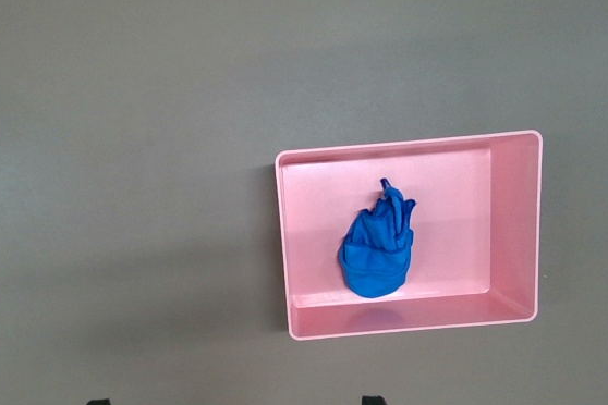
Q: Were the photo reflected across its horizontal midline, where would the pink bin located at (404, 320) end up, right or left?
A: right
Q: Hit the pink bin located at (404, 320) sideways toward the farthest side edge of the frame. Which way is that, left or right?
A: left
